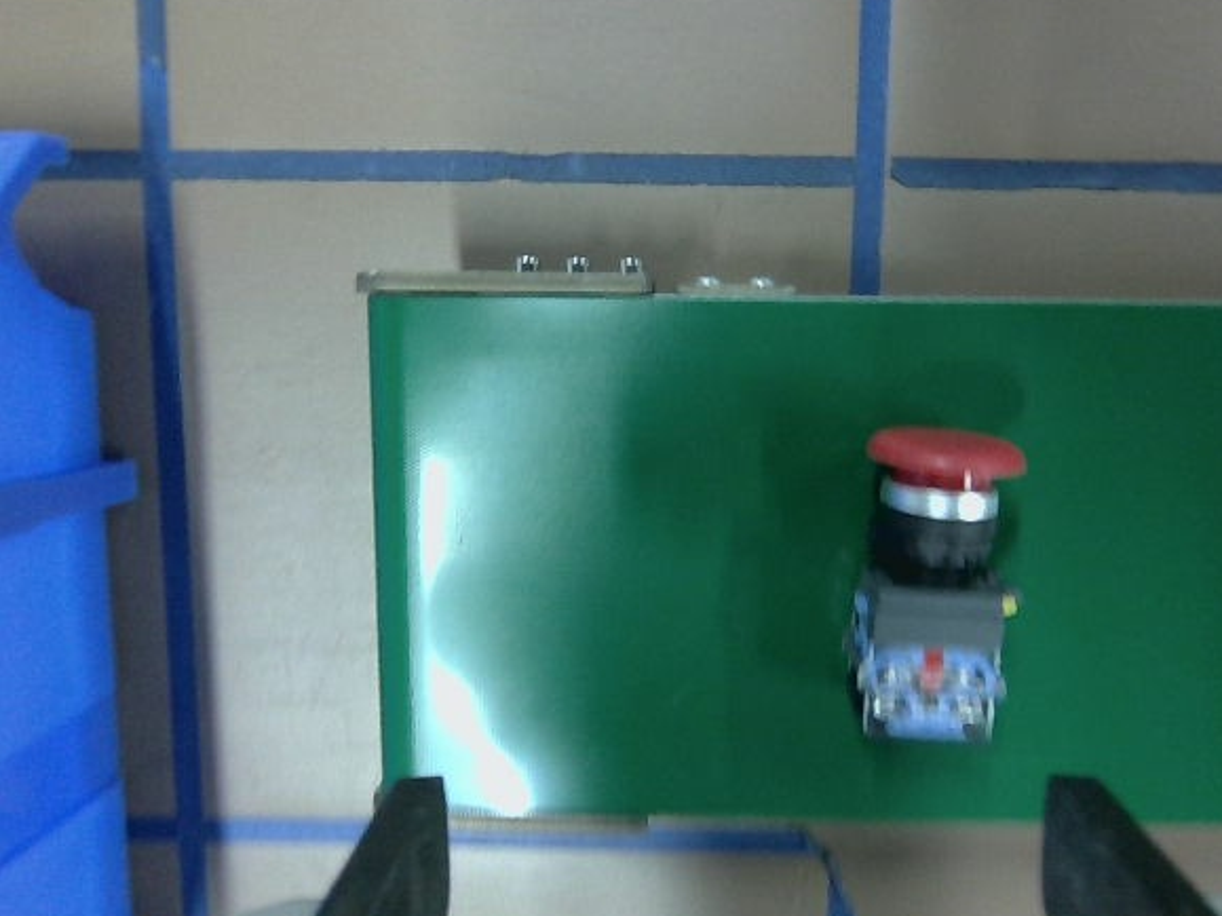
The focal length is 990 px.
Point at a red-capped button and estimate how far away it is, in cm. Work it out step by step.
Position in the image: (929, 456)
Opposite edges: (869, 454), (1025, 463)
Span in the image = √((1025 - 869)² + (463 - 454)²) = 156 px
Real span ≈ 4.1 cm
Depth = focal length · real span / span in the image = 990 · 4.1 / 156 = 26.0 cm
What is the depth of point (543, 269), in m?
0.347
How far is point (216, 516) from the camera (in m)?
0.366
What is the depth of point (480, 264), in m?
0.347
